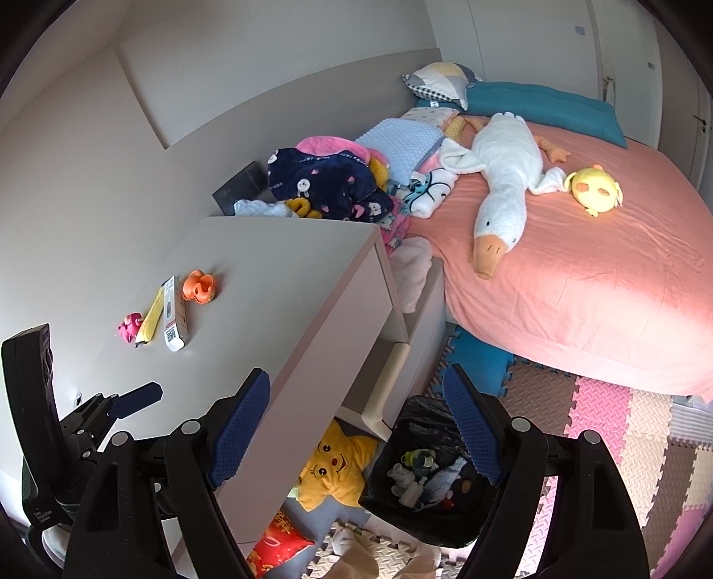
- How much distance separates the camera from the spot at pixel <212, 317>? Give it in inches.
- 13.9 inches.
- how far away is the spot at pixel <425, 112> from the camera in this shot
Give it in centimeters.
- 124.6 centimeters.
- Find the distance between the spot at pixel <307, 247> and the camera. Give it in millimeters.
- 385 millimeters.
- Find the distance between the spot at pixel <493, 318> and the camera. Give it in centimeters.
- 78.1 centimeters.
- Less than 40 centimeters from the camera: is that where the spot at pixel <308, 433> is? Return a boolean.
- True
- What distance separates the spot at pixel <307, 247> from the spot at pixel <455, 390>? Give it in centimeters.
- 32.7 centimeters.
